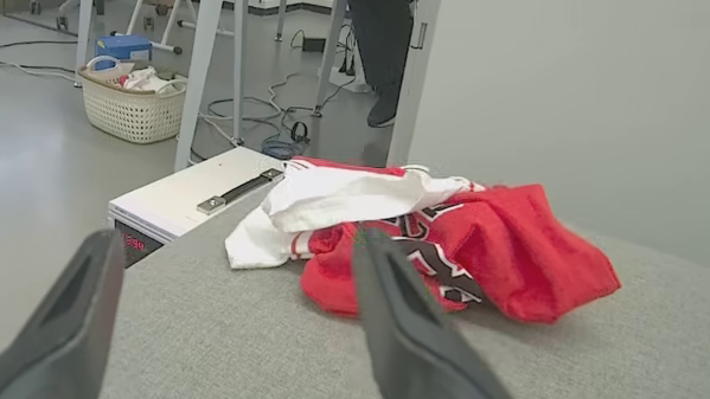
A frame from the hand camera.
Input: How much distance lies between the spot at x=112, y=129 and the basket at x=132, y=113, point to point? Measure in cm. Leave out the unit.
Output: 9.2
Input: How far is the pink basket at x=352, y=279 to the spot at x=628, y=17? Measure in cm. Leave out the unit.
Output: pink basket not found
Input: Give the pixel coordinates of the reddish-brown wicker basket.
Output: reddish-brown wicker basket not visible
